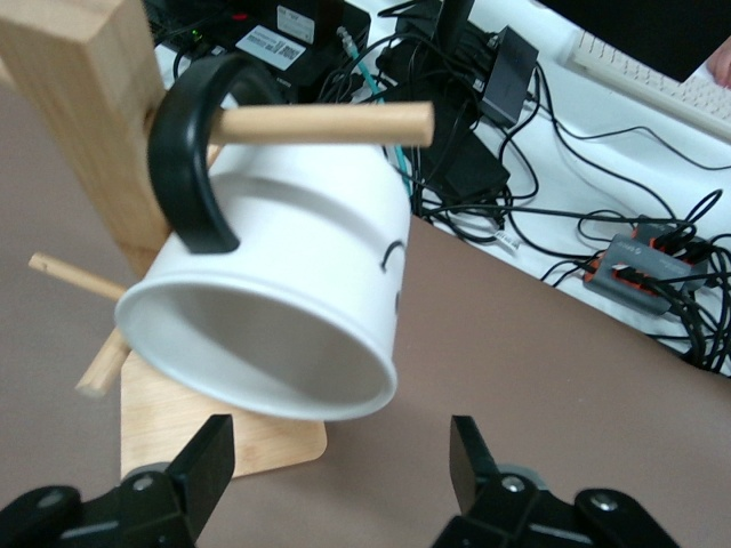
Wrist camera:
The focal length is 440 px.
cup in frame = Yes.
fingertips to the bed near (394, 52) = Not in view.
